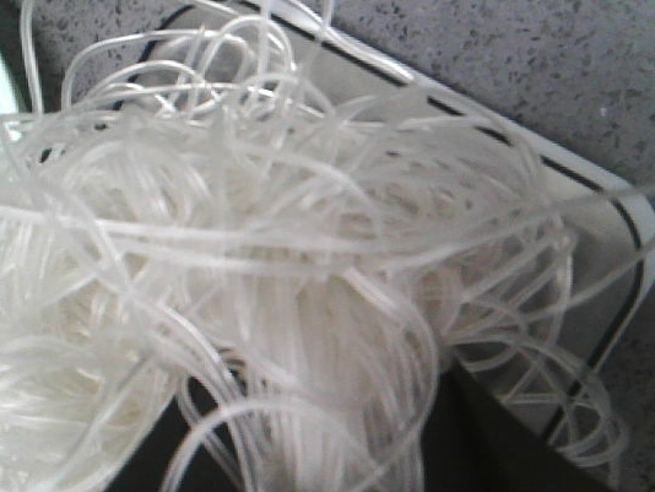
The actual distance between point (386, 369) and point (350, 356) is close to 0.7 centimetres.
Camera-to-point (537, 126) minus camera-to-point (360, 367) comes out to 8.3 centimetres.
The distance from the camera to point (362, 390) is 10.0 centimetres.
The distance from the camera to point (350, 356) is 10.2 centimetres.
